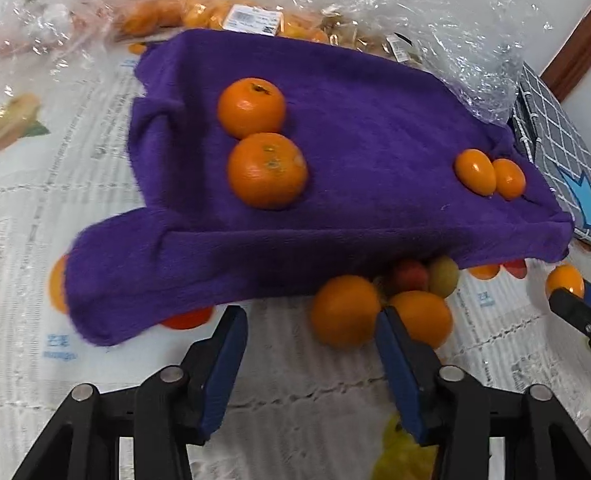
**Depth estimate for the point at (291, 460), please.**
around 107 millimetres

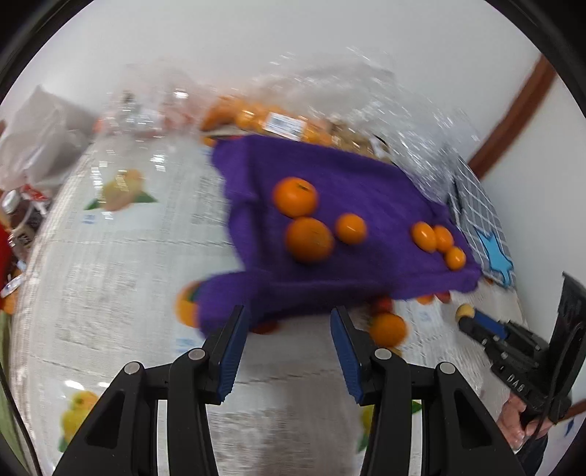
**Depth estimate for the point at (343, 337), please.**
around 89 millimetres

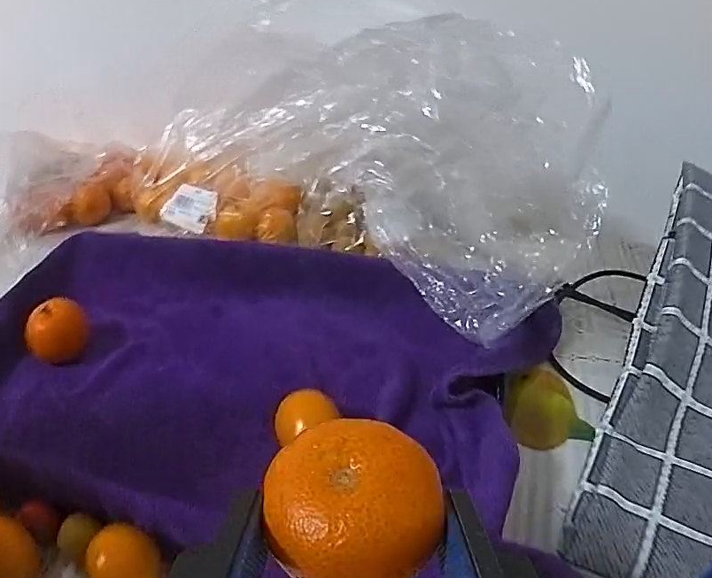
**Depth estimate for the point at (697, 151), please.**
around 412 millimetres

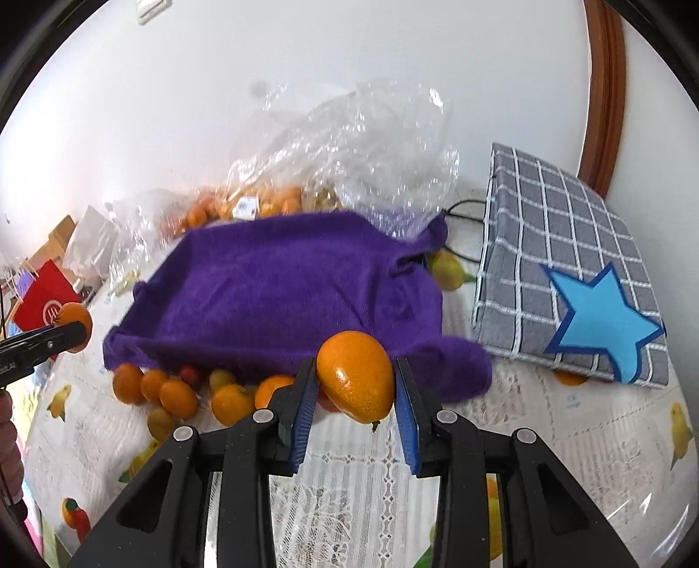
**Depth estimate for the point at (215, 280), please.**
around 301 millimetres

